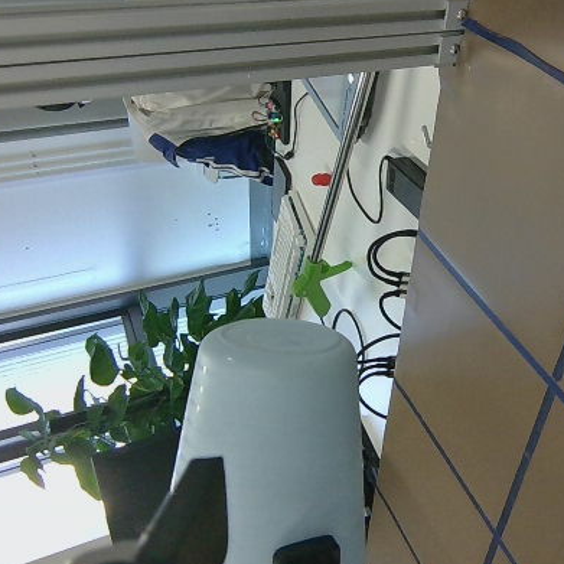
How far apart are the jaw tips and the cup seen at column 274, row 446 (millimeters)? Return JSON.
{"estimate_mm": 72}
